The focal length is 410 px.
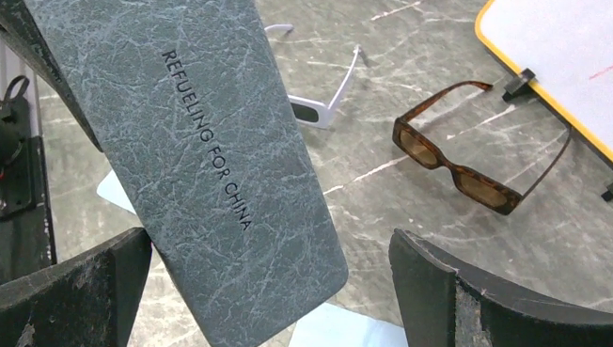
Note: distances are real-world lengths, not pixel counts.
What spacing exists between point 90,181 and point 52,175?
56 mm

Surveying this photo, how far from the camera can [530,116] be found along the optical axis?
0.479m

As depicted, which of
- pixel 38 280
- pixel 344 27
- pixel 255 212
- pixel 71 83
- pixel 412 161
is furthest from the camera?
pixel 344 27

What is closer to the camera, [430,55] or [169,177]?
[169,177]

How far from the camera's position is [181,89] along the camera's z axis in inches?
5.19

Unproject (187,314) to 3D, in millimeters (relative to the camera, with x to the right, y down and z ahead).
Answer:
(-116, 137, 385)

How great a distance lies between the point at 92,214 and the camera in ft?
1.493

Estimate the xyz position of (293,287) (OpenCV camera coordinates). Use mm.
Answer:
(-5, 46, 162)

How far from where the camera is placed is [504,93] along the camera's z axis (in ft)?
1.601

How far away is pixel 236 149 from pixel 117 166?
0.129 ft

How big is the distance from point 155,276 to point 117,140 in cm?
32.0

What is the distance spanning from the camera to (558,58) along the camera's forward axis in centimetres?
45.2

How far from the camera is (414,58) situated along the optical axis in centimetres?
54.4

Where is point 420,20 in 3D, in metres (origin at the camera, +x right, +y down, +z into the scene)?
(0.159, -0.214, 0.584)

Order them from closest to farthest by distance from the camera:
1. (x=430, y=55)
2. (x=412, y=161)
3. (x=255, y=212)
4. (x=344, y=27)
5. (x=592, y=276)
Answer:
1. (x=255, y=212)
2. (x=592, y=276)
3. (x=412, y=161)
4. (x=430, y=55)
5. (x=344, y=27)

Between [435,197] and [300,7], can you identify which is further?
[300,7]

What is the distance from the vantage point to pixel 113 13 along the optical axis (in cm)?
12.3

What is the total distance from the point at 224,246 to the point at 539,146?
42.4 centimetres

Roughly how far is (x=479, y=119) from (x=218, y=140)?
0.416 m

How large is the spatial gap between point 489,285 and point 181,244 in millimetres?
96

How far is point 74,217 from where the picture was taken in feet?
1.494

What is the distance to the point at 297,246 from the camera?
0.524 ft

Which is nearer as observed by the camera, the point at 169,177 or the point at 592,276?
the point at 169,177
